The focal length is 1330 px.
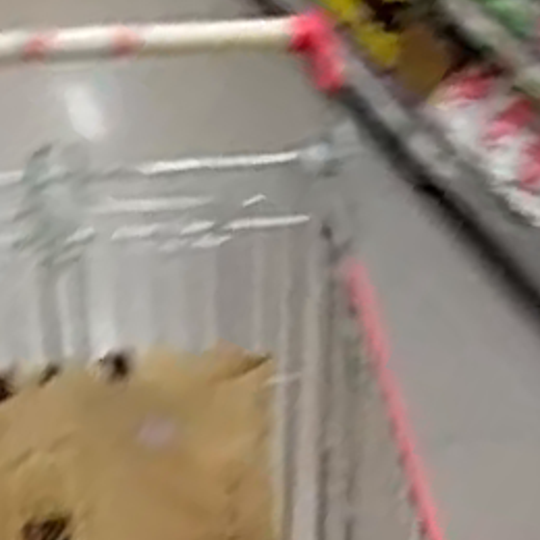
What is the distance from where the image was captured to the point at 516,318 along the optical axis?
7.273 ft

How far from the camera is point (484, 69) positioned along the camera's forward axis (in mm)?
2562

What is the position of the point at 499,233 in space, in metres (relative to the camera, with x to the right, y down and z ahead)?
(0.433, -0.067, 2.528)

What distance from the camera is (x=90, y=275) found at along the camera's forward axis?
1128mm

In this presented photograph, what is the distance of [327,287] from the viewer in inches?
43.71

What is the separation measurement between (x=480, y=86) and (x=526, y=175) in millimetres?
222

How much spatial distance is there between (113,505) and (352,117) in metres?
1.77

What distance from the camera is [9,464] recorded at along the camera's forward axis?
107.5 centimetres

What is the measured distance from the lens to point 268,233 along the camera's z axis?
114.4 centimetres

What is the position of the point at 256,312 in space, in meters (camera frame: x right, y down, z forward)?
(-0.012, 0.038, 1.169)

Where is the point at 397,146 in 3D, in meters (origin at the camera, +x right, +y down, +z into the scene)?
(0.261, -0.251, 2.757)

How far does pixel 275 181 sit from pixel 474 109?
4.908 ft

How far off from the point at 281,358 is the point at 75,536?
0.775 ft

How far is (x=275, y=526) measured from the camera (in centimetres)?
117.4

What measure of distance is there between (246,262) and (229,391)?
0.12 metres

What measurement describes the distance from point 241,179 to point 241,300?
0.11 meters

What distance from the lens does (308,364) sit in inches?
45.11

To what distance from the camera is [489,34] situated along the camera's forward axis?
2.52m
